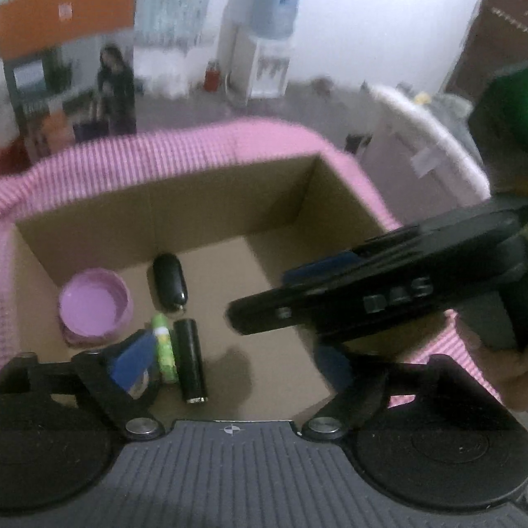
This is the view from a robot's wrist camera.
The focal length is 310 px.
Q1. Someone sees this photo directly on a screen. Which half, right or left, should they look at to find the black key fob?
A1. left

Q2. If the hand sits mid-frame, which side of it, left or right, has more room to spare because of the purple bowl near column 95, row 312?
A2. right

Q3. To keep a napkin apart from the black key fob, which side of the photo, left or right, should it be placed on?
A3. right

